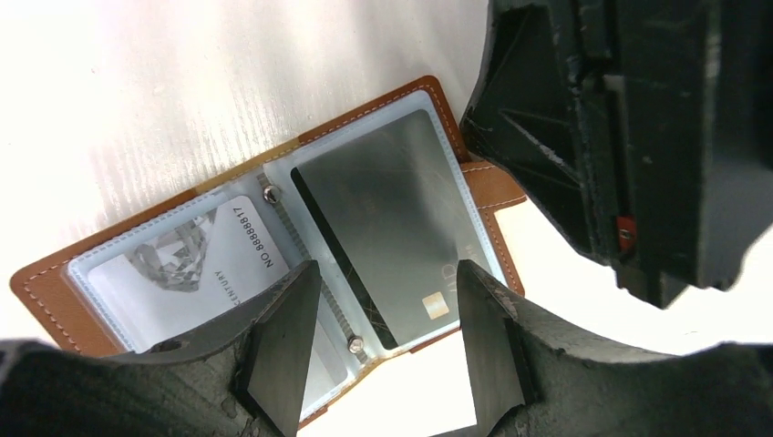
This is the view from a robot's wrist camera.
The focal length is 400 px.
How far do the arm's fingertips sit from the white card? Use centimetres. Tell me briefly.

About 8.2 centimeters.

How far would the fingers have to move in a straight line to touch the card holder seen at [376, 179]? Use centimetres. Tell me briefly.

Looks like 3.4 centimeters.

